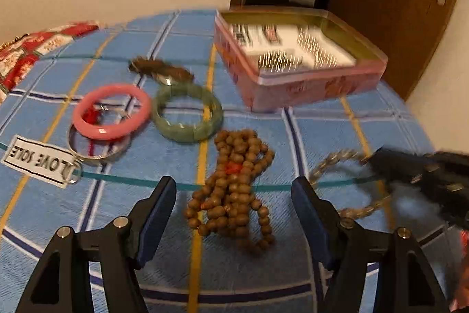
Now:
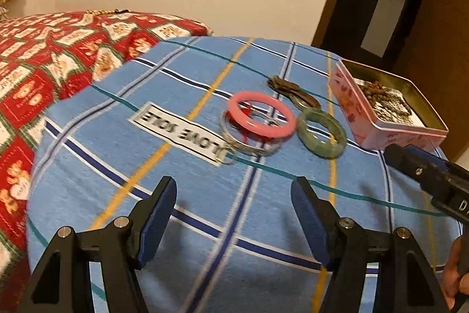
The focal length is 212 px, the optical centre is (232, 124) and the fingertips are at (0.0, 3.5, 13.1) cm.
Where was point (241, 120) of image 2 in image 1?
[83, 127]
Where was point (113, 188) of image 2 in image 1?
out of view
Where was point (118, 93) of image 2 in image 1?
out of view
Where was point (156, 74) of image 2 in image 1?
[24, 101]
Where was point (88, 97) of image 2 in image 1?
out of view
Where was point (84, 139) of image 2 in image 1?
out of view
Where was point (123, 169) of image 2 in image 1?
out of view
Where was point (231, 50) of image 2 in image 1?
[97, 44]
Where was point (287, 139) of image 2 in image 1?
[137, 133]
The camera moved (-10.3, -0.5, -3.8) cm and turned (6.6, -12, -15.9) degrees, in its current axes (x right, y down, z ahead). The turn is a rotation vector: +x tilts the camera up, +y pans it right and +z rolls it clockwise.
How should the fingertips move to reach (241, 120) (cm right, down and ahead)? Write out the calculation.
Same point in image 1: (83, 127)
Lens distortion: too large to triangulate
Depth by eye ≈ 20.8 cm
Right of the camera = (x - centre x) × depth / focal length = (241 - 232) × 20.8 / 212 = 0.9 cm
Down from the camera = (y - centre y) × depth / focal length = (120 - 124) × 20.8 / 212 = -0.4 cm
From the fingertips = (right, down, depth) - fingertips = (0.9, -0.4, 20.8) - (0.0, 3.5, 13.1) = (0.9, -3.9, 7.7) cm
Between the fingers? no
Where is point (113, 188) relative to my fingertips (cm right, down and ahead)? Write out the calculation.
Same point in image 1: out of view, so can't triangulate
Depth by eye ≈ 13.2 cm
Right of the camera ≈ -8.7 cm
Down from the camera ≈ 4.6 cm
From the fingertips = (right, down, depth) - fingertips = (-8.7, 4.6, 13.2) - (0.0, 3.5, 13.1) = (-8.7, 1.1, 0.1) cm
Between the fingers? no
